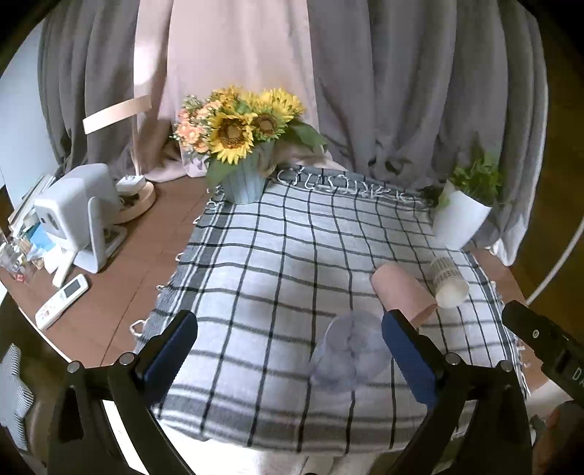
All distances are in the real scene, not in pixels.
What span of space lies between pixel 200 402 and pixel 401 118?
688mm

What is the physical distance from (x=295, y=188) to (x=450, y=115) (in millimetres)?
501

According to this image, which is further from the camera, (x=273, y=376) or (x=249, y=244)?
(x=249, y=244)

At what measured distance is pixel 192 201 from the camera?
0.532 meters

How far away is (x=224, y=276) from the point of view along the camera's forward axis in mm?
362

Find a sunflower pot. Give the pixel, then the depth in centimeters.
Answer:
(243, 179), 47.2 centimeters

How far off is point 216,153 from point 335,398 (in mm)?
432

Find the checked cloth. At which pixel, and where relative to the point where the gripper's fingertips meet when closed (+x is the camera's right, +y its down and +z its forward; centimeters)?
[277,263], offset (-2.0, -0.8, 26.2)

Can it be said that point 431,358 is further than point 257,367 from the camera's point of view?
No

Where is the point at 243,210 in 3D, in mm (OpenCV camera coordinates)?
(-106, -88, 509)

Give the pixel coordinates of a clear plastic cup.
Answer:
(349, 353)

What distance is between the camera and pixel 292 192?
0.586 meters

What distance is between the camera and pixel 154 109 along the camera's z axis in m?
0.488

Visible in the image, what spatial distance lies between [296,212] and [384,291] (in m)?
0.277

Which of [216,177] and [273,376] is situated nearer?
[273,376]

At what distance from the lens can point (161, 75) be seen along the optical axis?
41.6 cm

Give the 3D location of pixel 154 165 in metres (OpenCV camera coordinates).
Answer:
(-0.443, -0.272, 0.607)

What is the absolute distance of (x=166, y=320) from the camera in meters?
0.290

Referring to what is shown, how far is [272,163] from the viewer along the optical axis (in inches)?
19.39

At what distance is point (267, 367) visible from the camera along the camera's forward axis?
0.262 m

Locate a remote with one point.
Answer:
(62,301)
